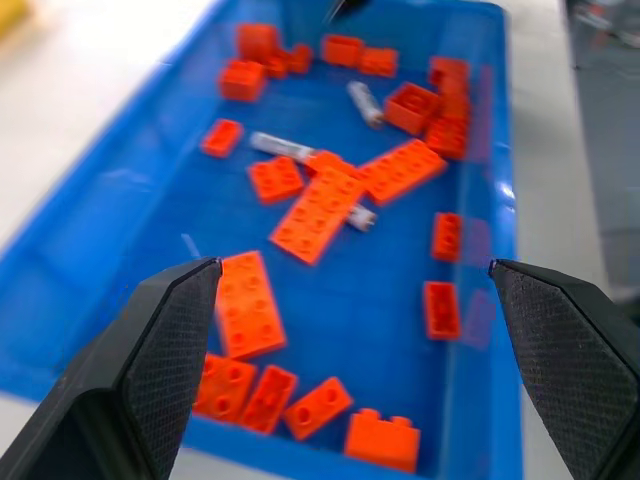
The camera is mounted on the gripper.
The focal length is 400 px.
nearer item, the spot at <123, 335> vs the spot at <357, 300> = the spot at <123, 335>
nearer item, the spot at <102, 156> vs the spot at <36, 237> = the spot at <36, 237>
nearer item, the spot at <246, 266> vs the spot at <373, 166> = the spot at <246, 266>
